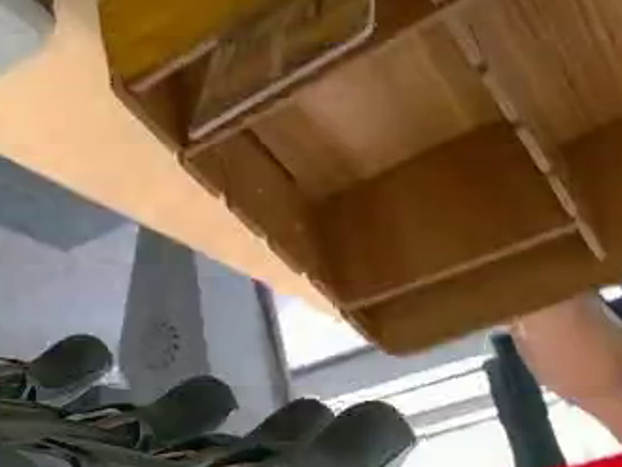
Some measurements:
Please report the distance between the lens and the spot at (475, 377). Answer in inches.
142.0 inches.
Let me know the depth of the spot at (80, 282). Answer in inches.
94.1 inches or so.
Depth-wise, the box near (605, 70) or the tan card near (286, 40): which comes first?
The tan card is in front.
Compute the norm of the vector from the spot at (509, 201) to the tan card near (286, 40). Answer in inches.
5.4 inches or so.
